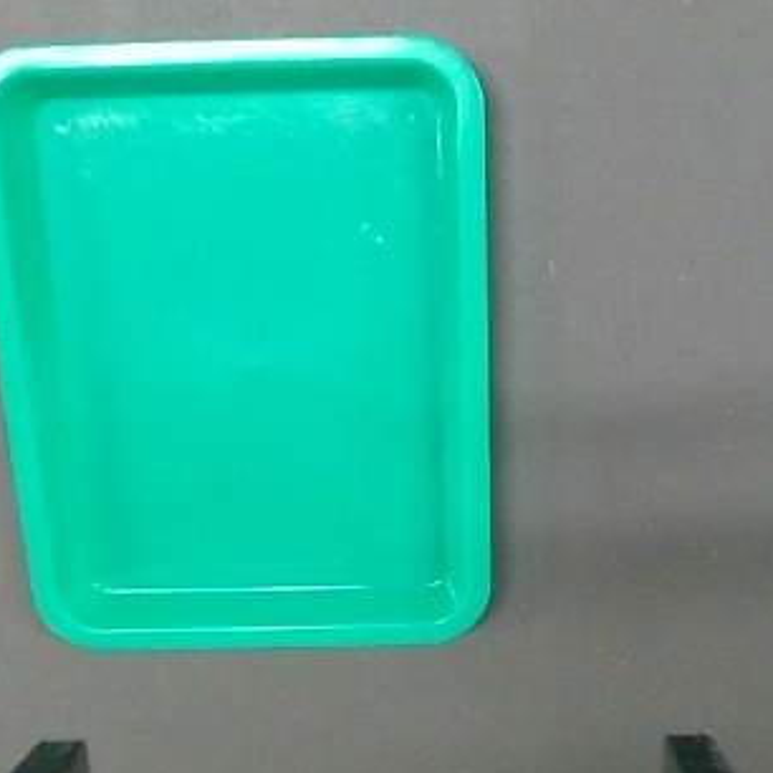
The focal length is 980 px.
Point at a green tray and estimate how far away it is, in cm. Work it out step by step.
Location: (236, 231)
Opposite edges: (222, 40), (237, 644)
Span in the image = sqrt((237 - 222)**2 + (644 - 40)**2) = 604 px
Real span ~ 32.9 cm
Distance = focal length * real span / span in the image = 980 * 32.9 / 604 = 53.4 cm
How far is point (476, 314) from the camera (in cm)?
51.4
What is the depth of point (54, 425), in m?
0.547
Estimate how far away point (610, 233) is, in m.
0.533
